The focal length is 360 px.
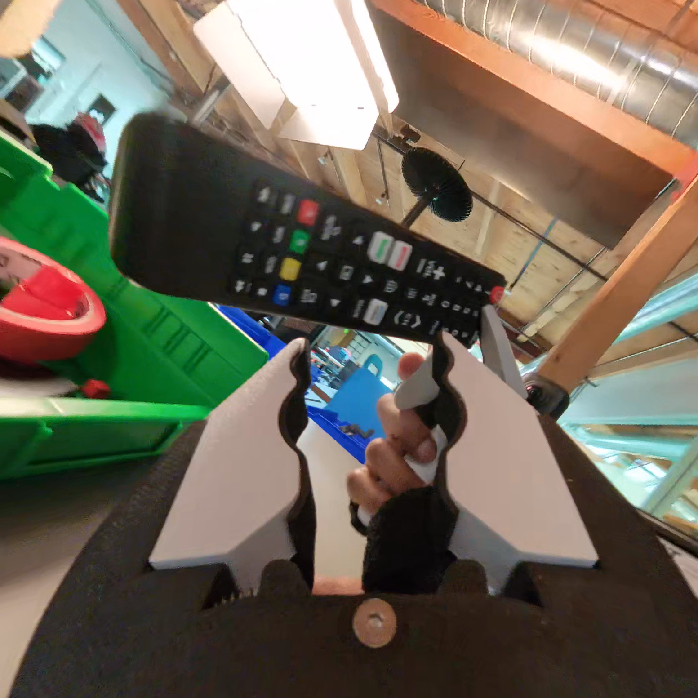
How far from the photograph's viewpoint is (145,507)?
0.235ft

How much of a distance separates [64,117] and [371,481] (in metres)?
7.210

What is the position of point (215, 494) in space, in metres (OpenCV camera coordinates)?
(-0.026, 0.030, 0.073)

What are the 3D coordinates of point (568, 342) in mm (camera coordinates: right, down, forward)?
(1062, -14, 1668)

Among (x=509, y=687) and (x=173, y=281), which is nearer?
(x=509, y=687)

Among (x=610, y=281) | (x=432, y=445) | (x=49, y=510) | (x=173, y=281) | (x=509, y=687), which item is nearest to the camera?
(x=509, y=687)

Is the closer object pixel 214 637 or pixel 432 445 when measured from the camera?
pixel 214 637

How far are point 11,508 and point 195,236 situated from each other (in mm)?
150

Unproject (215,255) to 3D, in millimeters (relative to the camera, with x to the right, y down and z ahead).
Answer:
(-37, -25, 109)

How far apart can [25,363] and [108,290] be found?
90 millimetres

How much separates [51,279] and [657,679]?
335 mm

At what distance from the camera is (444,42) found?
231.5 centimetres

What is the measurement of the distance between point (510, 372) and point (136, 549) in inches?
6.32

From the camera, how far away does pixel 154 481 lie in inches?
3.05

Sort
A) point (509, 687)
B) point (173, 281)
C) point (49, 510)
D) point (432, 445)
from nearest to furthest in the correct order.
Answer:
point (509, 687) < point (173, 281) < point (49, 510) < point (432, 445)

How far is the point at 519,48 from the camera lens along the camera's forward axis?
5.722ft

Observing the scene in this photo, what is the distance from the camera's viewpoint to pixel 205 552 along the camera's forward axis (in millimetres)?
62

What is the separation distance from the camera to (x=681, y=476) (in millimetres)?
2384

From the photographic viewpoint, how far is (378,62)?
1.872ft

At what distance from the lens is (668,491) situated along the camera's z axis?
7.852 feet

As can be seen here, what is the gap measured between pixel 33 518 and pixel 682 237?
2.341 meters

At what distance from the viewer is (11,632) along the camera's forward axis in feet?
0.389
